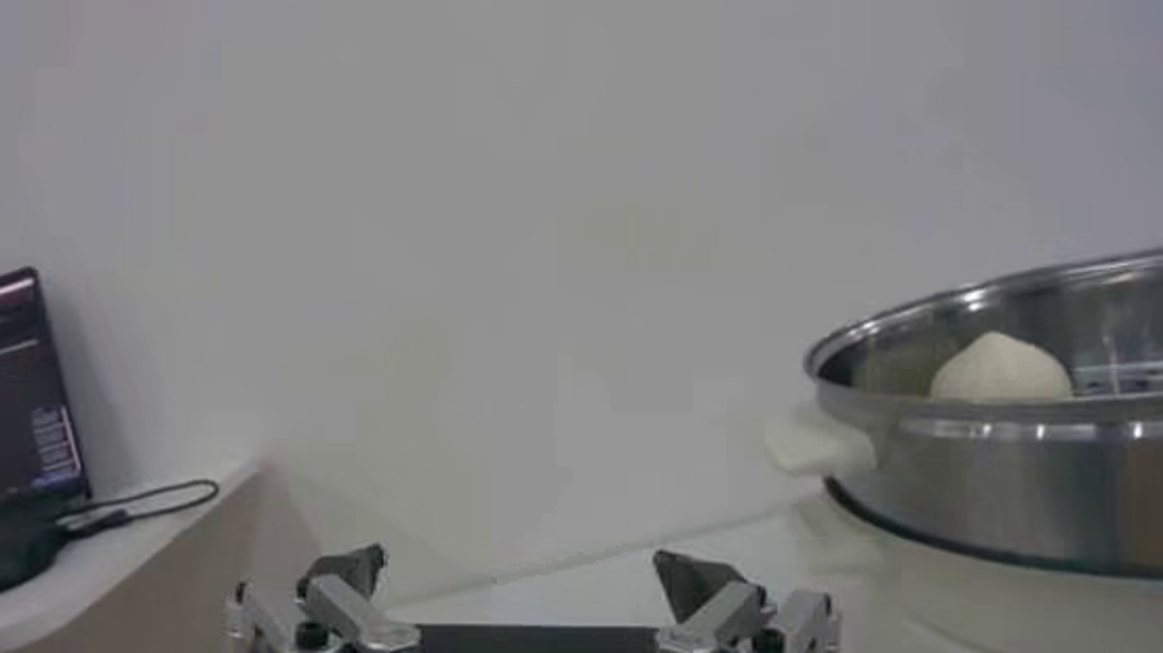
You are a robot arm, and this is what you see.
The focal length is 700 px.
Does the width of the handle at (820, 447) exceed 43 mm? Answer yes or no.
yes
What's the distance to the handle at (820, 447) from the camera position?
about 35.6 cm
